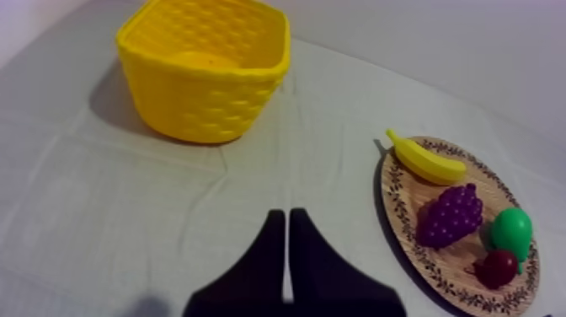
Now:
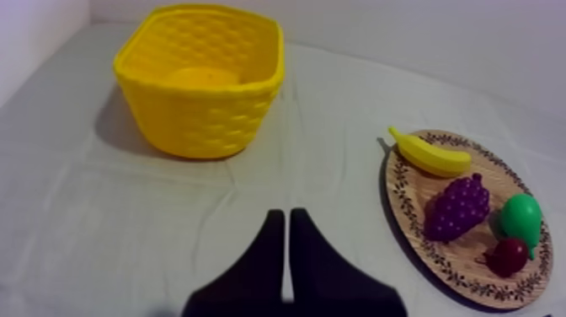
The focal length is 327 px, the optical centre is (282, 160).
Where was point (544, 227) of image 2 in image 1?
[532, 243]
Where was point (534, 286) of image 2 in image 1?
[520, 300]
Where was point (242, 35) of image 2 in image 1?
[247, 24]
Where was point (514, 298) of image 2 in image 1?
[500, 310]
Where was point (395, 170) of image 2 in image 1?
[390, 173]
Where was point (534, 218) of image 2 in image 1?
[525, 233]
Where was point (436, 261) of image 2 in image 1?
[427, 267]
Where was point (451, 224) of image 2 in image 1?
[444, 231]
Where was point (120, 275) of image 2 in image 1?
[102, 254]
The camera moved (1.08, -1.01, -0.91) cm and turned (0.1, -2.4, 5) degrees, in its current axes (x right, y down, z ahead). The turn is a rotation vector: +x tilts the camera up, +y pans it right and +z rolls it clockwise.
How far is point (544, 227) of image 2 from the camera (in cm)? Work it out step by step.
In image 1: (532, 243)
Lens distortion: too large to triangulate
Depth by eye ≈ 40.8 cm
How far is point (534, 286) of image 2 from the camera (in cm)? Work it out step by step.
In image 1: (520, 300)
Lens distortion: too large to triangulate
Depth by eye ≈ 32.1 cm
